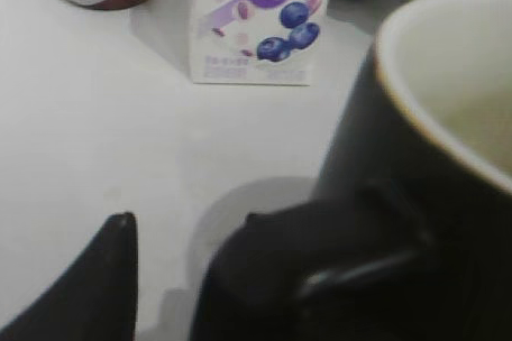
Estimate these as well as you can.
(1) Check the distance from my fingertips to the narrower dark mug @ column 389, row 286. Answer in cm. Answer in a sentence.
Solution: The narrower dark mug @ column 389, row 286 lies roughly 5.1 cm from the fingertips.
